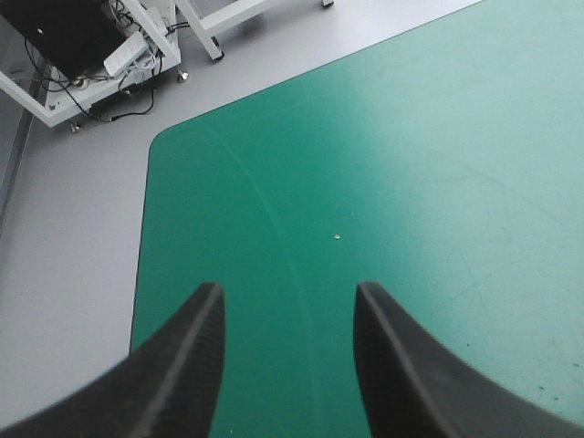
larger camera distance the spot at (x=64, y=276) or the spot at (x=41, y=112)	the spot at (x=41, y=112)
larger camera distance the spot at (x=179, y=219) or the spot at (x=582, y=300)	the spot at (x=179, y=219)
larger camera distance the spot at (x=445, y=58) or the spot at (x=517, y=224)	the spot at (x=445, y=58)
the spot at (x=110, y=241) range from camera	199.2 cm
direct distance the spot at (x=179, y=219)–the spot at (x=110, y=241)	156.6 cm
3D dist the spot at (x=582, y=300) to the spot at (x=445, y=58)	31.2 cm
